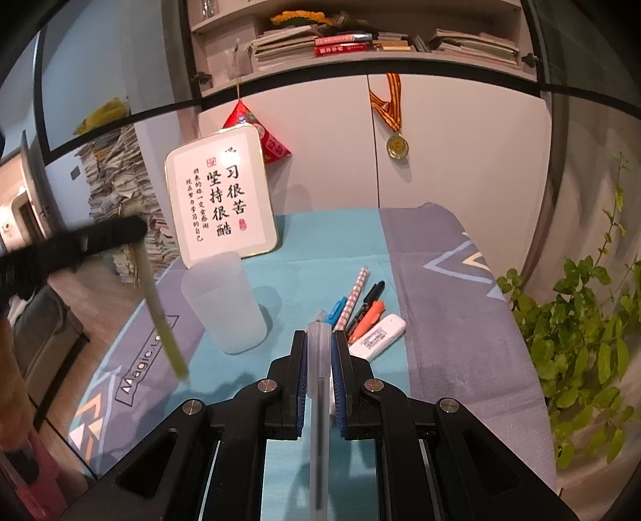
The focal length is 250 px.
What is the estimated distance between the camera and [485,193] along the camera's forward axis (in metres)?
0.553

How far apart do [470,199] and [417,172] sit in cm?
17.6

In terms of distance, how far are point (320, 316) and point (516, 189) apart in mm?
675

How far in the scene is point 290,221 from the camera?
518 mm

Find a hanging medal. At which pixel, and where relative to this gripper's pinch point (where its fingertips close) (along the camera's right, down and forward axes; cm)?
[398,146], offset (19.8, -35.5, 40.6)

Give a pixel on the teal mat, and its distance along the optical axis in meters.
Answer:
(305, 249), 0.419 meters

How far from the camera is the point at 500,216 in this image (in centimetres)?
57.6

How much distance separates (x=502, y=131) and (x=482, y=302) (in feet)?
1.696

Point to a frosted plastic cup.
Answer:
[224,305]

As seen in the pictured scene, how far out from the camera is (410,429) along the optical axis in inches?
2.20

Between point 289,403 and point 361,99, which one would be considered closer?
point 289,403

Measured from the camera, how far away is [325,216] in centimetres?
51.1

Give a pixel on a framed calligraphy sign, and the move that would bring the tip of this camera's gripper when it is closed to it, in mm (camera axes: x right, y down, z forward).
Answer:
(224,200), offset (-167, -166, 270)

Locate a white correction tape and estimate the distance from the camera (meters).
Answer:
(377,337), 0.240 meters

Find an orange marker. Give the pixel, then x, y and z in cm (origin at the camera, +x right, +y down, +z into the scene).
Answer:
[365, 320], at (5.3, 5.2, 26.7)

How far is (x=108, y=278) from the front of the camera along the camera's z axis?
61.00 inches

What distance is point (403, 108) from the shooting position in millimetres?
481

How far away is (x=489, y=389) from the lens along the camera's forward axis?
178 millimetres

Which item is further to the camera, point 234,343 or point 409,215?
point 409,215

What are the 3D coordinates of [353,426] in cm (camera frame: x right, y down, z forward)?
(1.1, 4.7, 6.4)

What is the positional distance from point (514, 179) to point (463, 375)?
625 mm

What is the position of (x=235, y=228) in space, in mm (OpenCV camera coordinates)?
(-145, -79, 411)

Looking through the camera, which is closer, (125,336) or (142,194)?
(125,336)
